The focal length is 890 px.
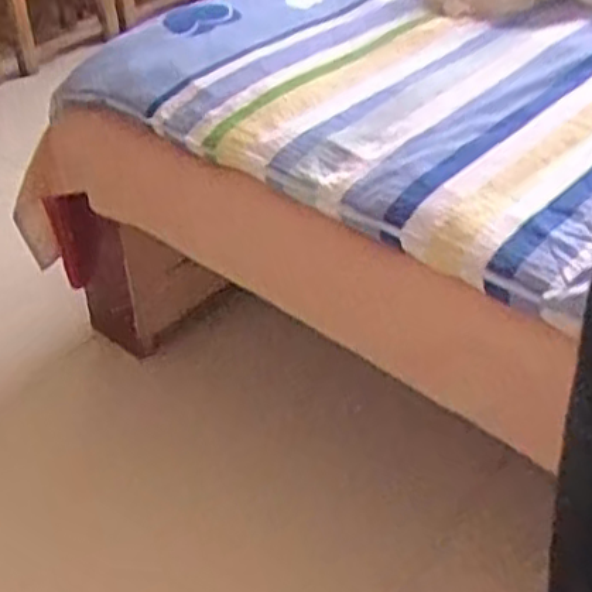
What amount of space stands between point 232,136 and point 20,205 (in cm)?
54.2

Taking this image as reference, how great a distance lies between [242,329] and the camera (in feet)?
6.292

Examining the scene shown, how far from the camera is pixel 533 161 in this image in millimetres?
1239

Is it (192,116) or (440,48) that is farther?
(440,48)

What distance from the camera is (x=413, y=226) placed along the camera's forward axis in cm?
113.7

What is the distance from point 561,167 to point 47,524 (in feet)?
4.249

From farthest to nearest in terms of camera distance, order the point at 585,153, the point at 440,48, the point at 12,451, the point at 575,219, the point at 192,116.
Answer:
the point at 12,451 > the point at 440,48 > the point at 192,116 > the point at 585,153 > the point at 575,219

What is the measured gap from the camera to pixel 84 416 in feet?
6.183

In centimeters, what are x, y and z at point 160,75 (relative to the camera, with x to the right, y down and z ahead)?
(-23.0, -37.3, 148.7)

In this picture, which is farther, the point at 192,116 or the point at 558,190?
the point at 192,116

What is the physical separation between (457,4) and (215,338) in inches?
33.22

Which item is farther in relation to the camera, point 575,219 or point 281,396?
point 281,396

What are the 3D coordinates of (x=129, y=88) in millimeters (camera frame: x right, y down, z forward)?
(-286, -356, 1505)

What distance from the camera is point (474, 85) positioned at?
143.1 centimetres

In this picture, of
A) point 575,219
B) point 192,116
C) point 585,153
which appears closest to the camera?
point 575,219

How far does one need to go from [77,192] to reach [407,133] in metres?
0.682

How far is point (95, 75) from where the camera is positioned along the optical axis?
1583 millimetres

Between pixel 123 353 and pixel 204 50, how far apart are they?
684 millimetres

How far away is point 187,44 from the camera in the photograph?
1545 mm

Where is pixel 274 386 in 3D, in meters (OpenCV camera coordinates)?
(-0.046, 0.196, 1.929)

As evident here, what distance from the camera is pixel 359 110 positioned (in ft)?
4.502

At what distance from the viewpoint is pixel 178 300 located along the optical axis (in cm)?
188.0

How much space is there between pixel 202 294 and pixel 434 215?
84.6 centimetres
